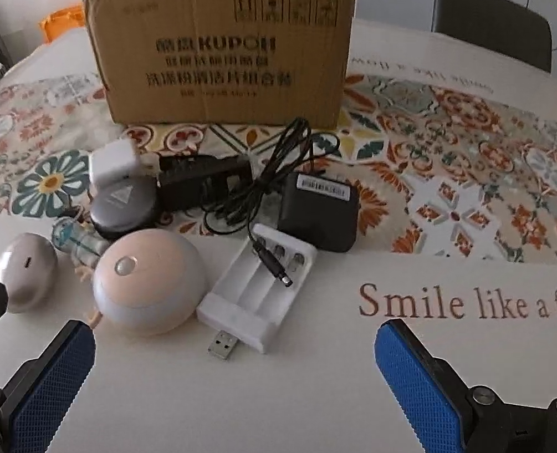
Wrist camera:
**Please tell me the depth of the spot at pixel <167, 218> as seen from the camera.
A) 6.6cm B) 24.8cm C) 3.4cm D) 12.8cm**
B

**Quick one: depth of the spot at pixel <205, 255>?
A) 2.7cm B) 5.5cm C) 11.2cm D) 22.9cm**
D

**Quick one: depth of the spot at pixel <195, 449>?
A) 14.9cm B) 7.3cm C) 3.5cm D) 1.7cm**
A

**Give me the range from the camera to the spot at pixel <366, 205>.
A) 53.1cm B) 106.4cm C) 26.5cm D) 13.2cm**
C

**is the spot at pixel <317, 115> closer than 70cm to the camera
A) Yes B) No**
A

**Is the distance from the camera to the spot at pixel <510, 181> smaller than the distance from the camera to the spot at pixel <161, 36>?
A) Yes B) No**
B

**how far is the spot at pixel <195, 449> from the spot at pixel <167, 218> in real life
A) 16.4cm B) 10.3cm C) 4.1cm D) 6.5cm**
A

**how far apart the spot at pixel <366, 205> and the spot at pixel <510, 181>
A) 4.2cm B) 18.5cm C) 8.8cm**
B

